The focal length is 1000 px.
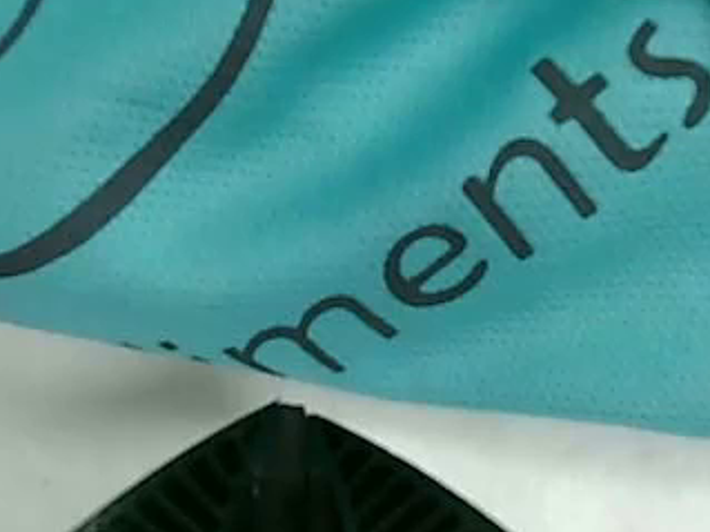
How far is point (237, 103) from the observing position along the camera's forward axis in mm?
125

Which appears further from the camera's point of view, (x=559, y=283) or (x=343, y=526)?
(x=559, y=283)

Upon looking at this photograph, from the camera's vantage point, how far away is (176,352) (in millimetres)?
134

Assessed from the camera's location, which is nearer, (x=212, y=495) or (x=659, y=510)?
(x=212, y=495)

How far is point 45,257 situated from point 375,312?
42 mm

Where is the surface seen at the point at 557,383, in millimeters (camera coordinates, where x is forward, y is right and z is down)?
(132, 27, 16)

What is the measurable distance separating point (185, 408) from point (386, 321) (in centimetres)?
3.3

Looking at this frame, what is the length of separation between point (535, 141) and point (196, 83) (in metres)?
0.043

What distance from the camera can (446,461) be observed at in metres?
0.140

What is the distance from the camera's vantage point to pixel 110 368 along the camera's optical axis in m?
0.145

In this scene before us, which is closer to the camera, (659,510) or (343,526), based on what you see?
(343,526)

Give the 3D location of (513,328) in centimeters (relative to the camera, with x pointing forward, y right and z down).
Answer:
(13.2, 2.1, 0.8)

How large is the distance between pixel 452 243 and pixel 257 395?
37 millimetres

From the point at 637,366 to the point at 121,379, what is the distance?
0.236 ft

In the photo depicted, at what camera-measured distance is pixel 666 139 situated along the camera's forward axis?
12.7 cm

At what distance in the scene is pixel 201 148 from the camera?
4.94 inches

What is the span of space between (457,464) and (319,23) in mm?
63

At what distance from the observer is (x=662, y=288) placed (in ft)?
0.428

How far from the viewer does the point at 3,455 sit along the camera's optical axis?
0.143m

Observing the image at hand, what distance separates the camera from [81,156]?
12.4cm

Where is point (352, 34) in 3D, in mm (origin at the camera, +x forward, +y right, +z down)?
(126, 0, -29)
